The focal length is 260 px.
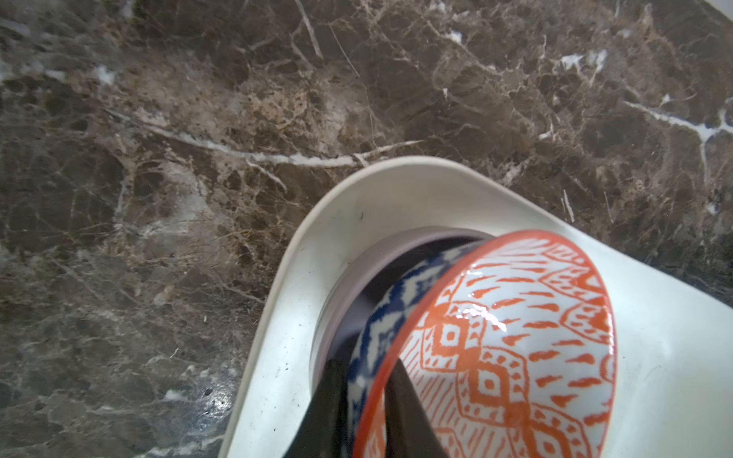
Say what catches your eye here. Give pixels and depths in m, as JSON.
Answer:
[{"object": "red-white patterned bowl", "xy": [516, 336], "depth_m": 0.142}]

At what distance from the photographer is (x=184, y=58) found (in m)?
0.134

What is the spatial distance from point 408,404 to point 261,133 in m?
0.141

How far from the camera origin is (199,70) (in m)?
0.136

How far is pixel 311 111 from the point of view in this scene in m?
0.151

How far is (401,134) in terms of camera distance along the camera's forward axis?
0.165 metres

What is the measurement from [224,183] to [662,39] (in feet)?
1.144

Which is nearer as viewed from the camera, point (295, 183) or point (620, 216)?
point (295, 183)

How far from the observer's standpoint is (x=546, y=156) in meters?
0.192

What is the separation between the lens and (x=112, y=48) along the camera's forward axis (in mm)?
127

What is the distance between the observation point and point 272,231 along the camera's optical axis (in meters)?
0.152

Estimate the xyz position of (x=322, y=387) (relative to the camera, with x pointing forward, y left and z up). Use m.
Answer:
(0.078, 0.013, -0.045)

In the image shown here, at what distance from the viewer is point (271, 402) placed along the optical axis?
0.158 metres

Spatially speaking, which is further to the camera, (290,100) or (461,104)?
(461,104)

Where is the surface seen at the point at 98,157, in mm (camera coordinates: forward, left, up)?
(129, 134, 34)

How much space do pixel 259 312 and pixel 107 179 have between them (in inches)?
3.98

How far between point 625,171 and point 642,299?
10.8cm
